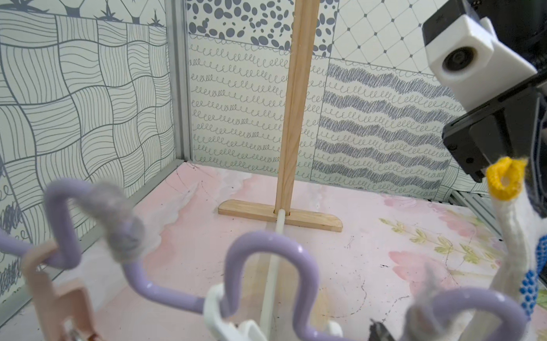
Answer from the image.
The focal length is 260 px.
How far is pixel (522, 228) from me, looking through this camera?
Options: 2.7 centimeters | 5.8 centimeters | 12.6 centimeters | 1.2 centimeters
12.6 centimeters

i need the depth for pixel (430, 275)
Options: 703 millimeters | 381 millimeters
381 millimeters

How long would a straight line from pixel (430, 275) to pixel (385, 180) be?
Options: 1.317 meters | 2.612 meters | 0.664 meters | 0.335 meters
0.335 meters

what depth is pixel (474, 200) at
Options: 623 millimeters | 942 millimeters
623 millimeters

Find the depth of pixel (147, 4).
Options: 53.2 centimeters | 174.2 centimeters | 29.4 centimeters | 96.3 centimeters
53.2 centimeters

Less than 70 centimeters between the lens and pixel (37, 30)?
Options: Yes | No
Yes

